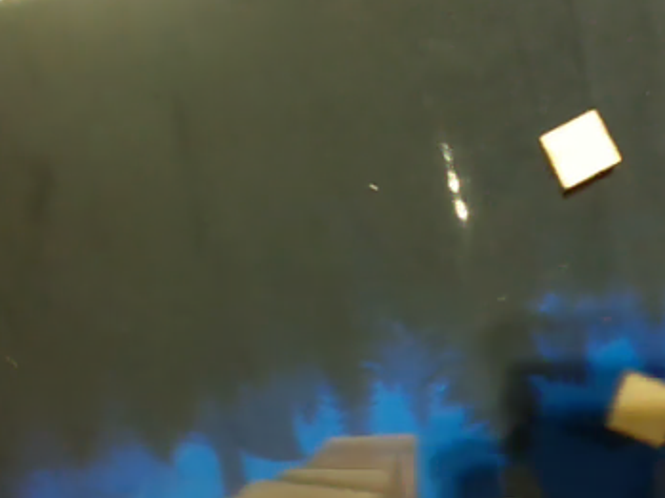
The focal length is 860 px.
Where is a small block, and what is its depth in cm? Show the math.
Location: (578, 145)
Edge pixels: (551, 164), (609, 135)
Size in the image = √((609 - 551)² + (164 - 135)²) = 65 px
Real size ≈ 3.3 cm
Depth = focal length · real size / size in the image = 860 · 3.3 / 65 = 43.7 cm
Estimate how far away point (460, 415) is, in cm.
47.6
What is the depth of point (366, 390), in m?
0.479
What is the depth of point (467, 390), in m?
0.476
